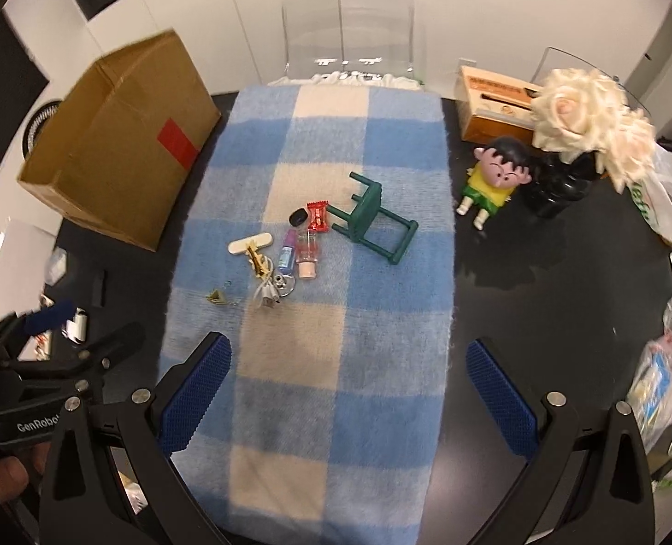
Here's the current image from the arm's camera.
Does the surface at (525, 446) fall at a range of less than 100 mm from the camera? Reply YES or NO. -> YES
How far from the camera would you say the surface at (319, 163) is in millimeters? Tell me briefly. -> Relative to the camera, the surface at (319, 163) sits at a depth of 393 mm.
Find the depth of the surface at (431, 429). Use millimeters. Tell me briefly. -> The surface at (431, 429) has a depth from the camera of 292 mm.
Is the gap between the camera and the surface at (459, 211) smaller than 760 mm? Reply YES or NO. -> YES
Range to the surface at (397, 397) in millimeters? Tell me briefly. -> The z-distance from the camera to the surface at (397, 397) is 306 mm.
